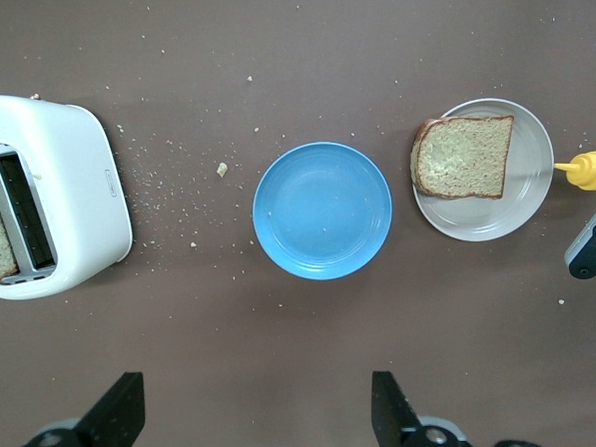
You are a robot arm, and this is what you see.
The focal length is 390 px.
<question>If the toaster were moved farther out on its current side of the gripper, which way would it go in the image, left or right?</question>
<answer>Left.</answer>
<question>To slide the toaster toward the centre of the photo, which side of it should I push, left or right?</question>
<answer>Left.</answer>
